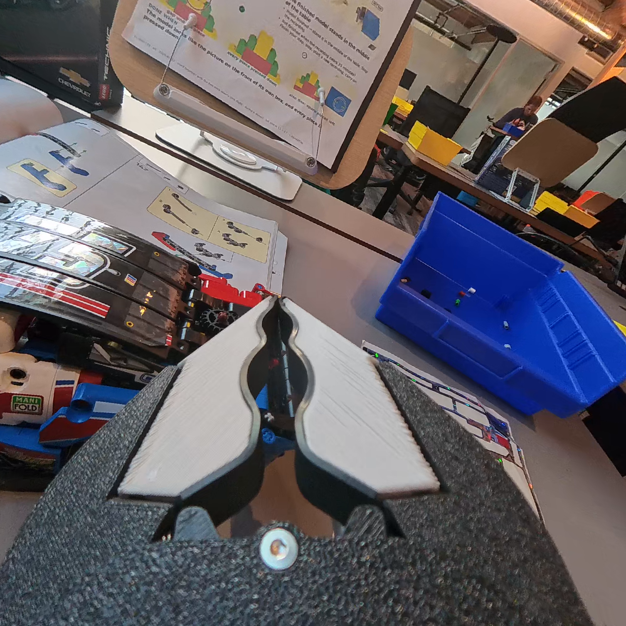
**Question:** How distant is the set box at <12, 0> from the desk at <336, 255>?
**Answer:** 20.5 inches or so.

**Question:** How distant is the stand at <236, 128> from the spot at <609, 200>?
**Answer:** 187.0 inches or so.

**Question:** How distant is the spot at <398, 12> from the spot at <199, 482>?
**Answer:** 23.4 inches or so.

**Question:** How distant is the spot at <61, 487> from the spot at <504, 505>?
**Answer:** 3.3 inches or so.

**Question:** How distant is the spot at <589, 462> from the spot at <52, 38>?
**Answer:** 31.3 inches or so.

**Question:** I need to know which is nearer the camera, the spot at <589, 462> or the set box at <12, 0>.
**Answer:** That's the spot at <589, 462>.

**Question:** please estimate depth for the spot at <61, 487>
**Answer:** Maybe 2.2 inches.

